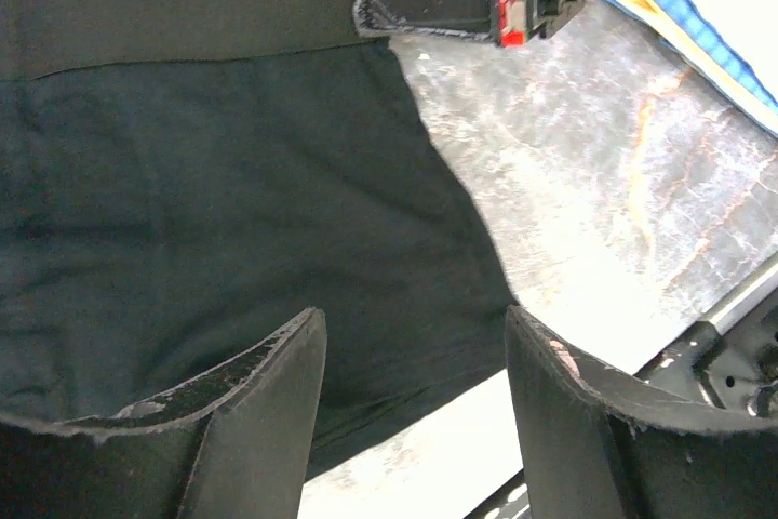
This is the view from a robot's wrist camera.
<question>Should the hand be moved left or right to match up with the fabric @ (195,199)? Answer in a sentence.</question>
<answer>The lateral correction needed for the fabric @ (195,199) is to the left.</answer>
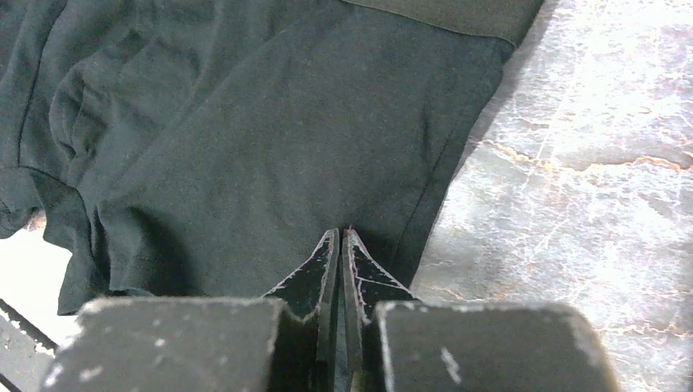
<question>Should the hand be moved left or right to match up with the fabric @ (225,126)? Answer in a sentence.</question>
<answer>The lateral correction needed for the fabric @ (225,126) is to the left.</answer>
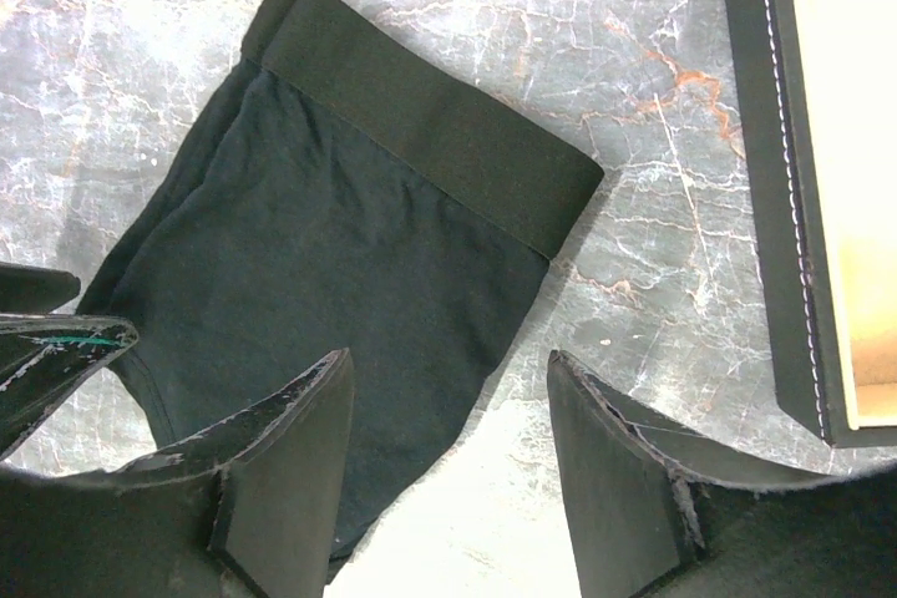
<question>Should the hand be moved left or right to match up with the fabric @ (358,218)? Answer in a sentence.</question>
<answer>The lateral correction needed for the fabric @ (358,218) is to the left.</answer>
